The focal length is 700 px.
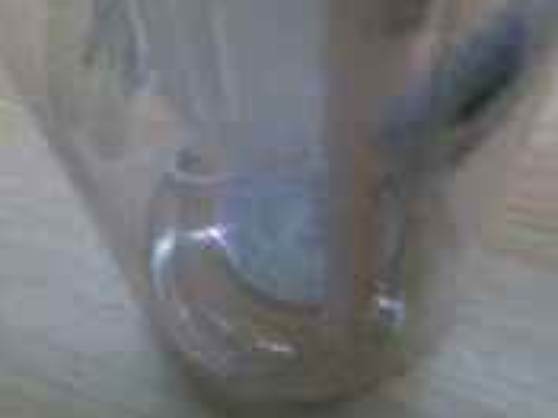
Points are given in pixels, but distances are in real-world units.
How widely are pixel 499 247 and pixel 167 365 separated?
0.073 metres

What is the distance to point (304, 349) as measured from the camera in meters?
0.139

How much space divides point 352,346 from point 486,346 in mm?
26

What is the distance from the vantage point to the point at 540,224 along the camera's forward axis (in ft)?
0.493

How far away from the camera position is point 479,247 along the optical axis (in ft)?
0.485

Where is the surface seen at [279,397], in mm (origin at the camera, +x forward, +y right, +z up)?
(135, 0, -36)

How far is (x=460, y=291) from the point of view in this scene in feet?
0.471

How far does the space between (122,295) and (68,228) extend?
0.073ft

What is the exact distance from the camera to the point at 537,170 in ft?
0.518

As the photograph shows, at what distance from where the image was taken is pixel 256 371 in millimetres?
137

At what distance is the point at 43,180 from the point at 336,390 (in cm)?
8.5

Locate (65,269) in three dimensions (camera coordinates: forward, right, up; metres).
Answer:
(0.152, -0.047, -0.013)

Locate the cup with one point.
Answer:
[275, 78]

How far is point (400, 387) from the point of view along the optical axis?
0.134 meters

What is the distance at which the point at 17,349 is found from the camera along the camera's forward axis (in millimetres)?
143
